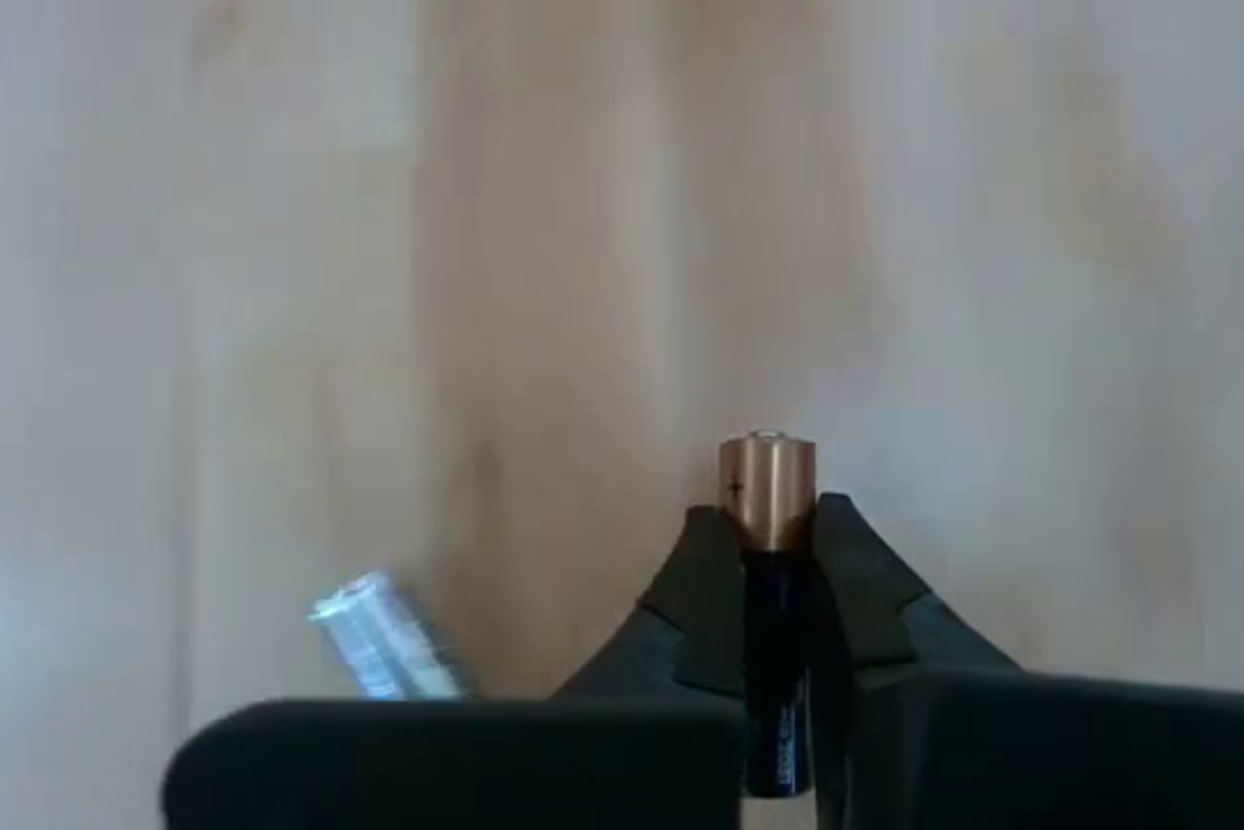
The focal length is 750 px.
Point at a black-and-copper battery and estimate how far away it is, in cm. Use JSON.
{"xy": [768, 459], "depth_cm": 10.2}
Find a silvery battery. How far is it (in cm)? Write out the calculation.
Location: (367, 614)
Opposite edges: (353, 672), (429, 625)
Apparent size = √((429 − 353)² + (672 − 625)²) = 89 px
True size ≈ 1.3 cm
Depth = focal length × true size / apparent size = 750 × 1.3 / 89 = 11.0 cm
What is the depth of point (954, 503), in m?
0.123
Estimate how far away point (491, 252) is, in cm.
13.4
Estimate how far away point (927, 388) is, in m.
0.126
